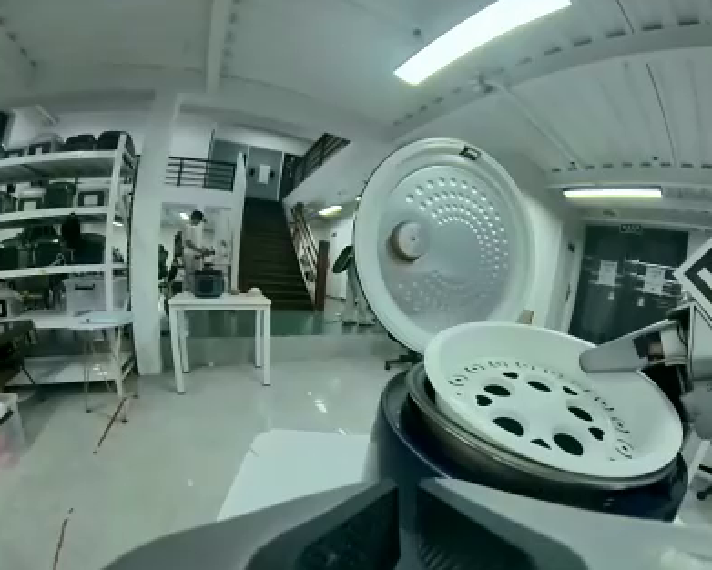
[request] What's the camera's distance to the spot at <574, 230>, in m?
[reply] Approx. 3.818 metres
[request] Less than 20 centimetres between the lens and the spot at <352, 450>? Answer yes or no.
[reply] No
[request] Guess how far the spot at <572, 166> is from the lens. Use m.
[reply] Approx. 2.824 metres
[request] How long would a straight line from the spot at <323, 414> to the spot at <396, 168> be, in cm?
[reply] Approx. 197.7 centimetres
